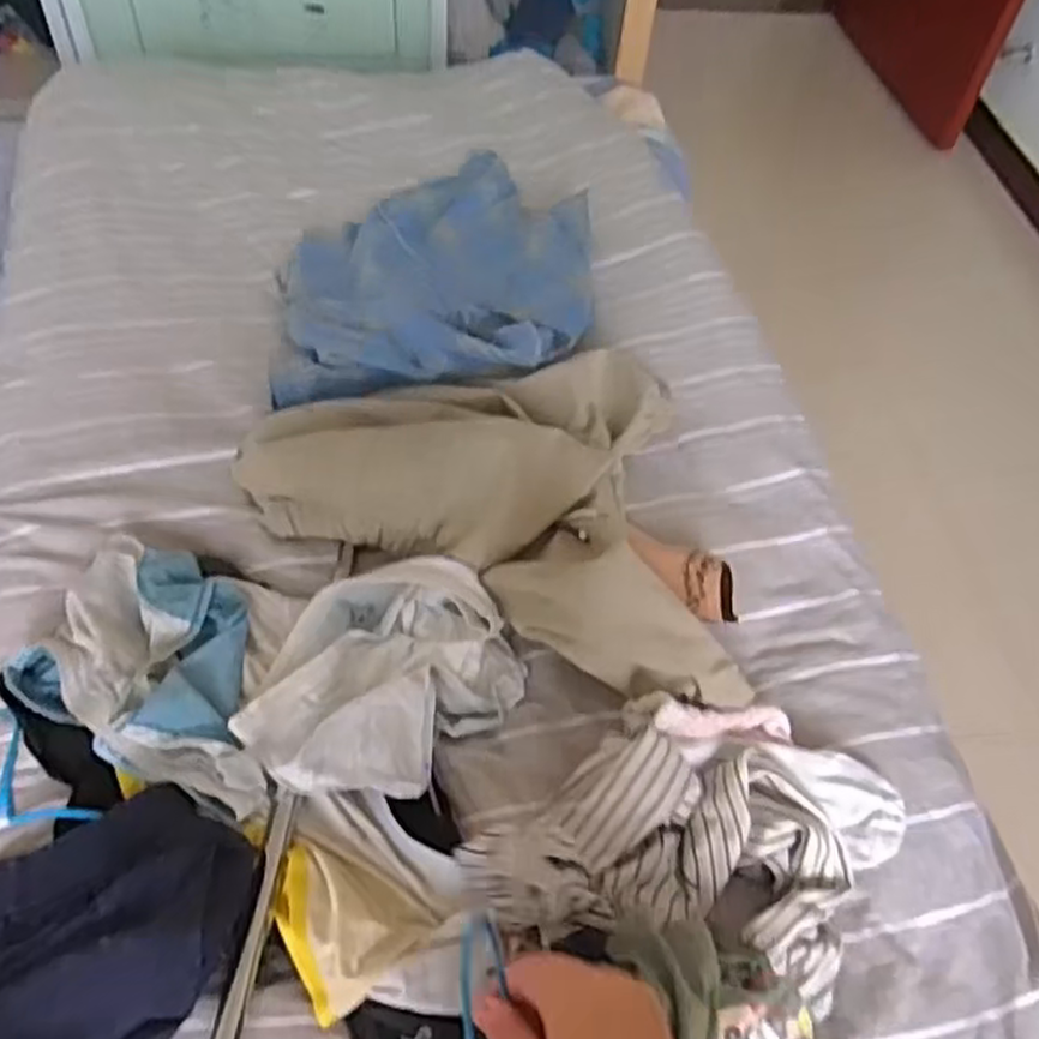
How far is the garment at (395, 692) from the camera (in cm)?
76.9
